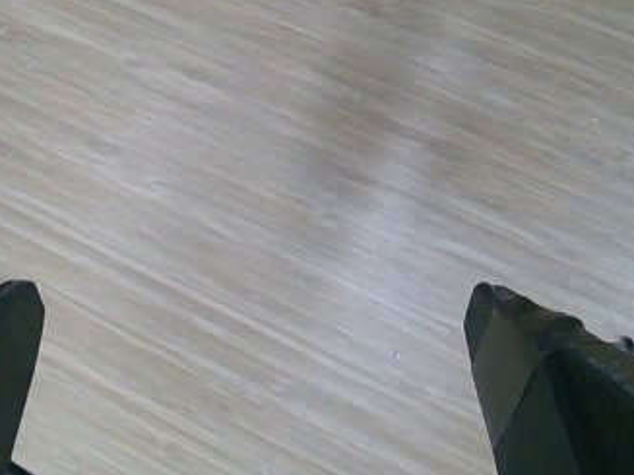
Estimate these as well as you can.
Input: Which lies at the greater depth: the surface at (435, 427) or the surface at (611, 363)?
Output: the surface at (435, 427)
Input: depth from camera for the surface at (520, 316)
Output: 13.2 cm
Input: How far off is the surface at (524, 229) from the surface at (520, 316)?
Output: 17.4 cm
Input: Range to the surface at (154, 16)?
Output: 31.6 cm
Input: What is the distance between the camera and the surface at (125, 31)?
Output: 32.0 cm
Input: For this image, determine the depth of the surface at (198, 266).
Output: 33.5 cm
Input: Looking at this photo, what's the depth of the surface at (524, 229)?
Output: 29.9 cm
